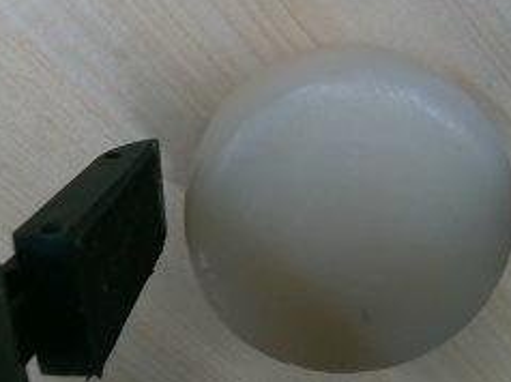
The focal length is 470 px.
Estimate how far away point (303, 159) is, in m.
0.08
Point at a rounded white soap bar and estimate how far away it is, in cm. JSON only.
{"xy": [351, 200], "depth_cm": 7.7}
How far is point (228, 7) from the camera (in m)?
0.11
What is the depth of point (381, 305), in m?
0.08
